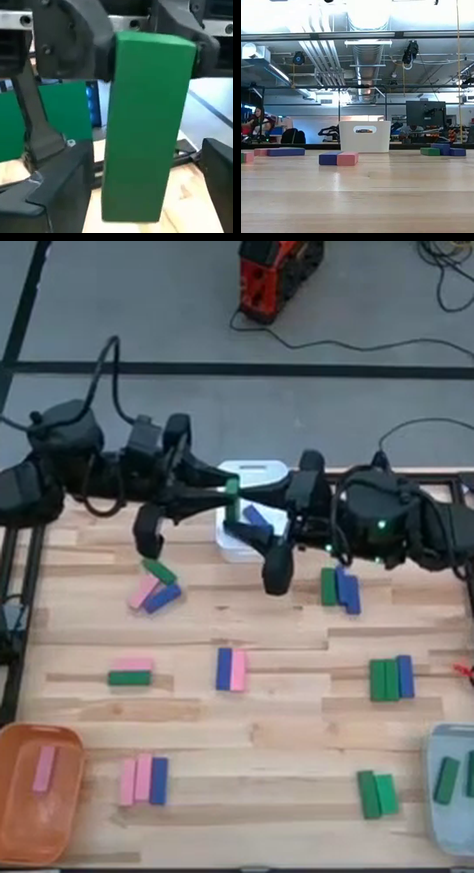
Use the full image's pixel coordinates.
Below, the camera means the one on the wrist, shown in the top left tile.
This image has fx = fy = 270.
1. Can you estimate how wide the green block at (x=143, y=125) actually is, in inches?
About 1.0 in.
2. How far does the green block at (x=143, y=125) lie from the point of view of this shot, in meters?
About 0.092 m.
